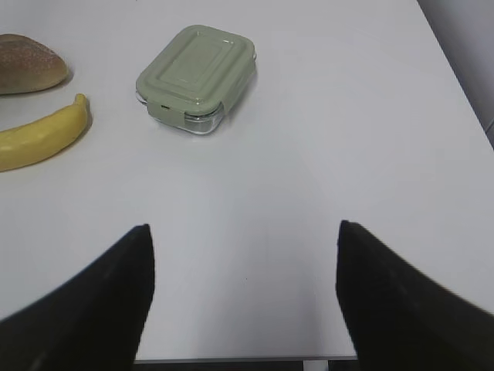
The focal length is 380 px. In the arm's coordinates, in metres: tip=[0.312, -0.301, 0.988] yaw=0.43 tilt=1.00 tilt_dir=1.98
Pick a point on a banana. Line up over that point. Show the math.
Banana: pixel (26, 144)
Spot straight below the gripper: (234, 353)
Gap right in the picture ≈ -0.213 m
Gap up in the picture ≈ 0.198 m
Picture right, in the arm's axes = (cos(yaw), sin(yaw)) = (cos(0.43), sin(0.43)) = (0.909, 0.417)
Picture up, in the arm's axes = (-sin(yaw), cos(yaw)) = (-0.417, 0.909)
Move = gap right * picture right + gap up * picture up = -0.213 * (0.909, 0.417) + 0.198 * (-0.417, 0.909) = (-0.276, 0.091) m
New position = tip + move = (0.312, -0.301) + (-0.276, 0.091) = (0.036, -0.210) m
Length of the move = sqrt((-0.276)^2 + 0.091^2) = 0.291 m
Lined up to begin with (within 0.02 m)? 0.291 >= 0.02, so no
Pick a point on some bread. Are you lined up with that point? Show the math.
Bread: pixel (32, 67)
Spot straight below the gripper: (234, 353)
Gap right in the picture ≈ -0.237 m
Gap up in the picture ≈ 0.308 m
Picture right, in the arm's axes = (cos(yaw), sin(yaw)) = (cos(0.43), sin(0.43)) = (0.909, 0.417)
Picture up, in the arm's axes = (-sin(yaw), cos(yaw)) = (-0.417, 0.909)
Move = gap right * picture right + gap up * picture up = -0.237 * (0.909, 0.417) + 0.308 * (-0.417, 0.909) = (-0.344, 0.181) m
New position = tip + move = (0.312, -0.301) + (-0.344, 0.181) = (-0.032, -0.120) m
Length of the move = sqrt((-0.344)^2 + 0.181^2) = 0.389 m
Lined up (within 0.02 m)? 0.389 >= 0.02, so no
